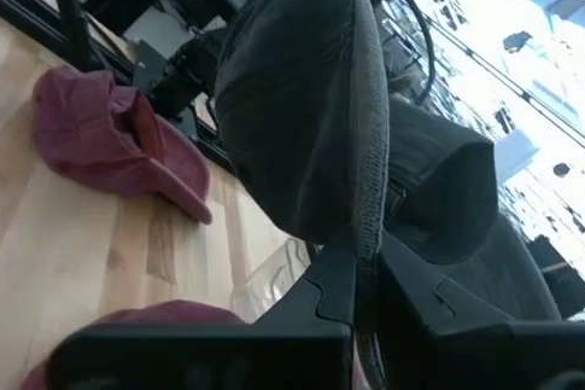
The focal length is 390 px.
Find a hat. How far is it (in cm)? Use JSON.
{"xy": [106, 143], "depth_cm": 38.4}
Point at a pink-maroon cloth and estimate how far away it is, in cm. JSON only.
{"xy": [173, 312], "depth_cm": 33.7}
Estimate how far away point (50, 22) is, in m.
0.514
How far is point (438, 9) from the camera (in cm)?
475.2
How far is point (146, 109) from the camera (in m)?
0.537
